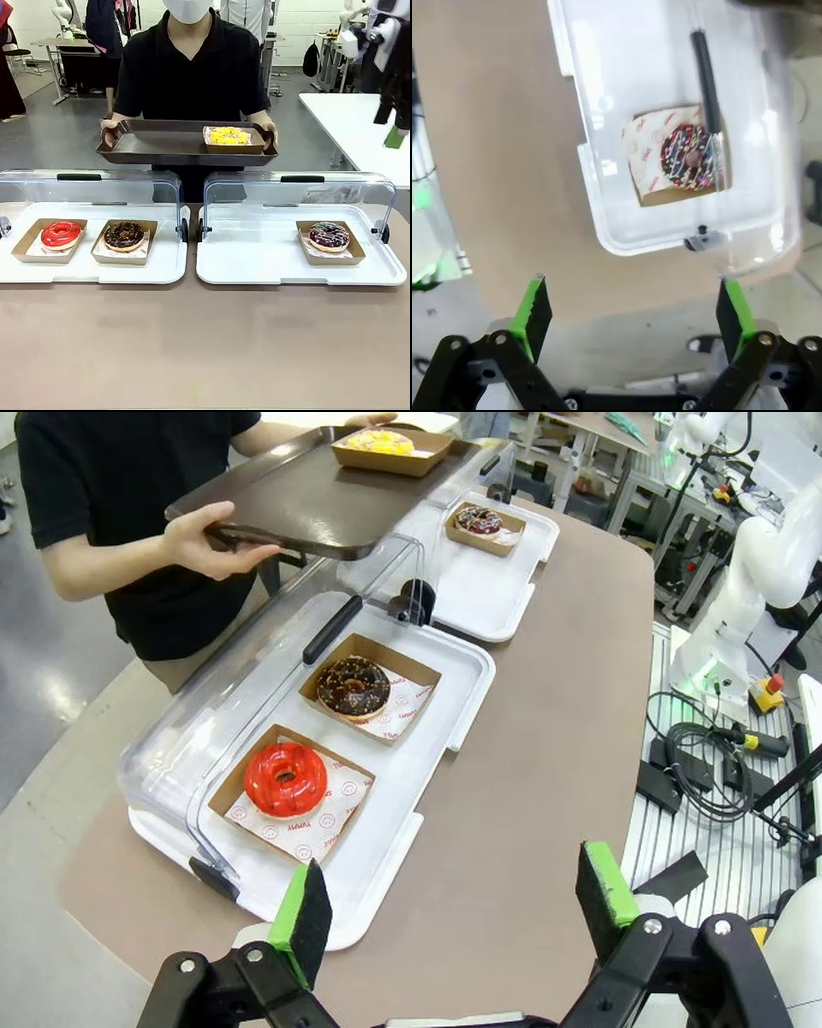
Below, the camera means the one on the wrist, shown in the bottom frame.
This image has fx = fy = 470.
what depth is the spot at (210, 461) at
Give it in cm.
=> 59.6 cm
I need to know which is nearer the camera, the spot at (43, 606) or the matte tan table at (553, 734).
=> the matte tan table at (553, 734)
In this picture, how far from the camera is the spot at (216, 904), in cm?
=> 44.1 cm
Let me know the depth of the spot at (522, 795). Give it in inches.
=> 22.1 in
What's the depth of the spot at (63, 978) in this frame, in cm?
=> 99.6 cm
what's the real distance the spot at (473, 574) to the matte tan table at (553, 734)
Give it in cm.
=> 34.5 cm
